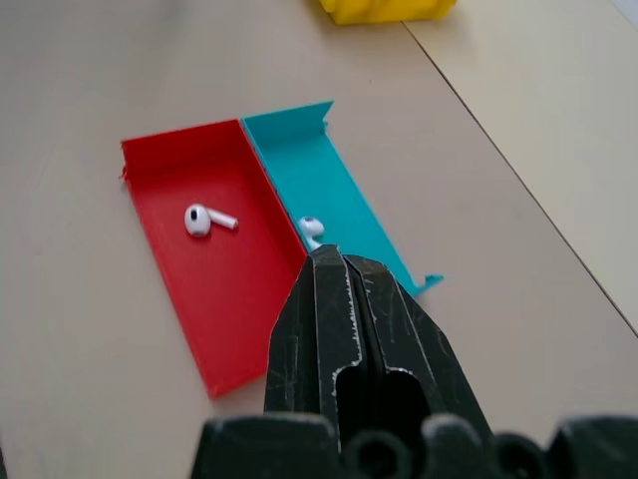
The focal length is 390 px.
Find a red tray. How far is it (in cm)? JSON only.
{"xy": [229, 279], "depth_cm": 22.7}
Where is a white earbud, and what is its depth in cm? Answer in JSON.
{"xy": [197, 217], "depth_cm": 23.2}
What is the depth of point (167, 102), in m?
0.28
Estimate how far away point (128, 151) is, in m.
0.22
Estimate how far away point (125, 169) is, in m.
0.24
